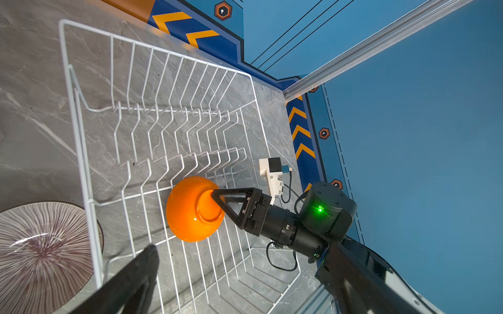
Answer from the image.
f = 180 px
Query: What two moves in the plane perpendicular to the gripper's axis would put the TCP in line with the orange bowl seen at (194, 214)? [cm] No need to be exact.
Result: 8 left and 13 down
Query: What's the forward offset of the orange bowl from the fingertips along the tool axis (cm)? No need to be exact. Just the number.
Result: 16
